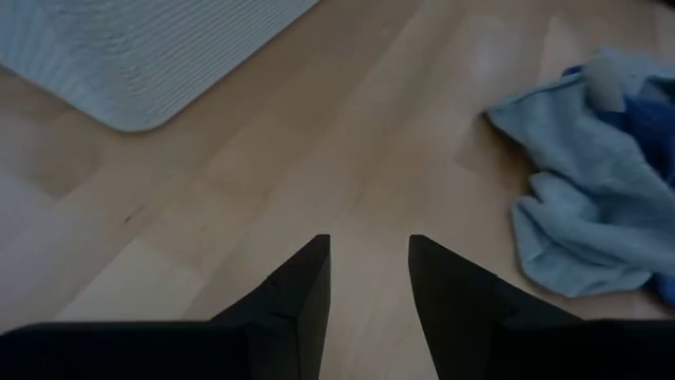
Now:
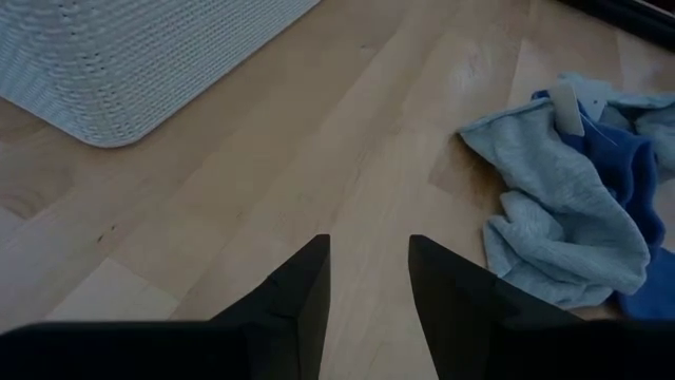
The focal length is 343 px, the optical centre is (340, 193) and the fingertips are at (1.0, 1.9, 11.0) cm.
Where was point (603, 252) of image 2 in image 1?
[644, 233]
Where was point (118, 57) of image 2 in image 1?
[143, 37]
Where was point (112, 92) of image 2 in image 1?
[136, 74]
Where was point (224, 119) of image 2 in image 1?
[247, 102]
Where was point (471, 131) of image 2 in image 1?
[499, 111]
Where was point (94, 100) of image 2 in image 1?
[119, 83]
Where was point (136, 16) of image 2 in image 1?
out of view
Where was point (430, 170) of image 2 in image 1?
[456, 151]
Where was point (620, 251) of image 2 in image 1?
[664, 232]
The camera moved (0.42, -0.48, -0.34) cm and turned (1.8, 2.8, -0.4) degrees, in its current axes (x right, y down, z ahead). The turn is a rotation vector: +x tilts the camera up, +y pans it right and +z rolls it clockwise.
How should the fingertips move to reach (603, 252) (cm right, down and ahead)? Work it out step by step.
Same point in image 1: (644, 233)
Lens distortion: small
With the camera's turn undone = (644, 233) rotated by (-1.8, -2.8, 0.4) degrees = (616, 244)
Disparity in x = 616 - 603 = 13 px
Pixels from centre = 616 - 340 = 276 px
Depth = (focal length * move right - pixels from centre * move ahead) / disparity = (343 * 0.42 - 276 * (-0.34)) / 13 = (144.06 - (-93.84)) / 13 = 237.9 / 13 = 18.3 cm
Right of the camera: about 14.2 cm
Down from the camera: about 3.2 cm
From the fingertips = (right, down, depth) - fingertips = (14.2, 3.2, 18.3) - (1.0, 1.9, 11.0) = (13.2, 1.3, 7.3) cm
Would closing now pinch that exact spot? no
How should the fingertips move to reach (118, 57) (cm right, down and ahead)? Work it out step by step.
Same point in image 1: (143, 37)
Lens distortion: small
With the camera's turn undone = (143, 37) rotated by (-1.8, -2.8, 0.4) degrees = (124, 44)
Disparity in y = 44 - 57 = -13 px
Pixels from centre = 44 - 193 = -149 px
Depth = (focal length * move down - pixels from centre * move ahead) / disparity = (343 * (-0.48) - (-149) * (-0.34)) / (-13) = (-164.64 - 50.66) / (-13) = -215.3 / (-13) = 16.6 cm
Right of the camera: about -10.9 cm
Down from the camera: about -6.7 cm
From the fingertips = (right, down, depth) - fingertips = (-10.9, -6.7, 16.6) - (1.0, 1.9, 11.0) = (-11.9, -8.6, 5.6) cm
Would closing now pinch that exact spot? no
